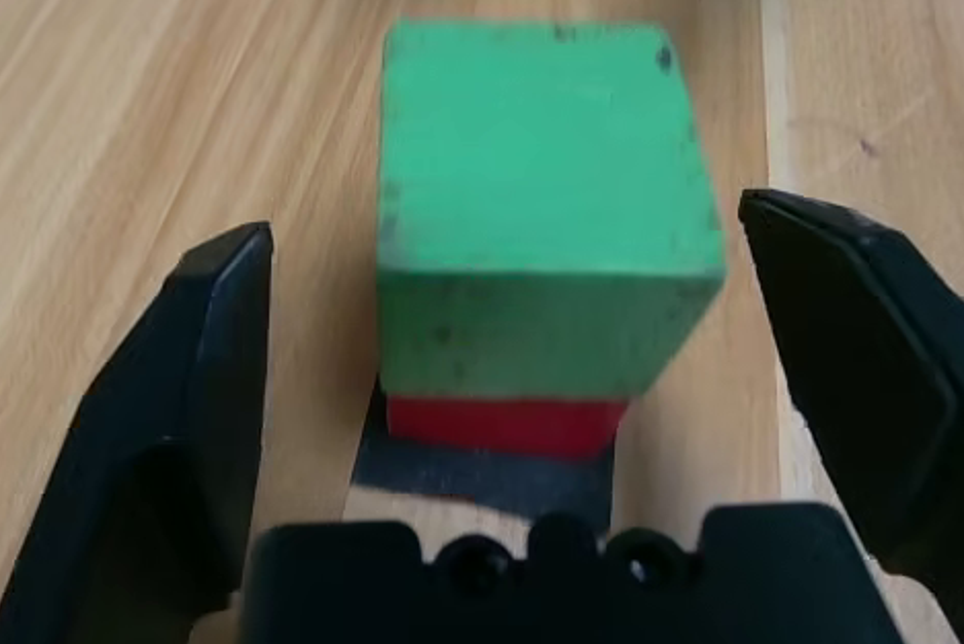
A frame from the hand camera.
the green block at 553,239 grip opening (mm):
42
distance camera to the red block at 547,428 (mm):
144
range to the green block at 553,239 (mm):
98
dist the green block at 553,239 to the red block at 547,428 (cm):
6
